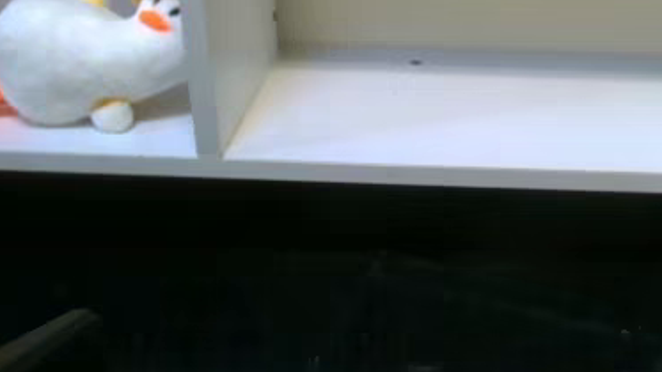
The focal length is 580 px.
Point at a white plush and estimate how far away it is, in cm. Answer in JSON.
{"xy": [86, 61], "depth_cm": 31.9}
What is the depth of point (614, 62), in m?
0.470
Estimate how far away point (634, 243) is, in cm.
39.3
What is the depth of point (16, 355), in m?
0.079
